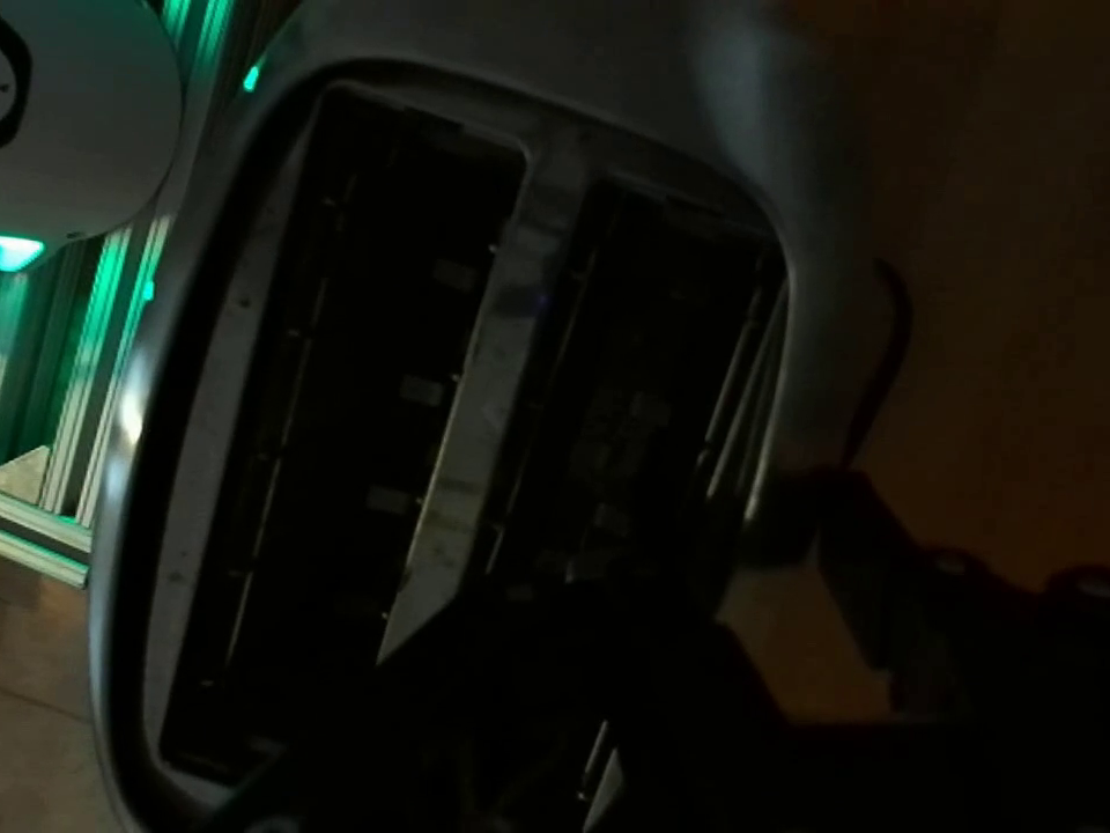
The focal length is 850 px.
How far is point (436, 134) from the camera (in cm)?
16.1
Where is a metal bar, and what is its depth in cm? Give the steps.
Pixel: (540, 227)
Edges: (457, 390), (512, 407)
Size in the image = sqrt((512 - 457)^2 + (407 - 390)^2) = 58 px
True size ≈ 1.1 cm
Depth = focal length * true size / size in the image = 850 * 1.1 / 58 = 16.1 cm
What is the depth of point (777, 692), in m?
0.343
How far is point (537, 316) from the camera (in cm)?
15.7
